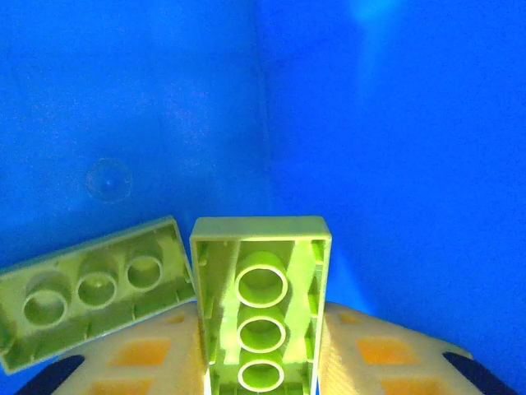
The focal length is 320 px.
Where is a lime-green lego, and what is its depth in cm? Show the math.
Location: (261, 267)
Edges: (199, 305), (323, 305)
Span in pixels = 323 − 199 = 124 px
True span ≈ 3.0 cm
Distance = focal length × true span / span in pixels = 320 × 3.0 / 124 = 7.7 cm
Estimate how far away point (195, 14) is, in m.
0.116
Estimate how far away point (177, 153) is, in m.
0.123
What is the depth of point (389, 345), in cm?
7.0
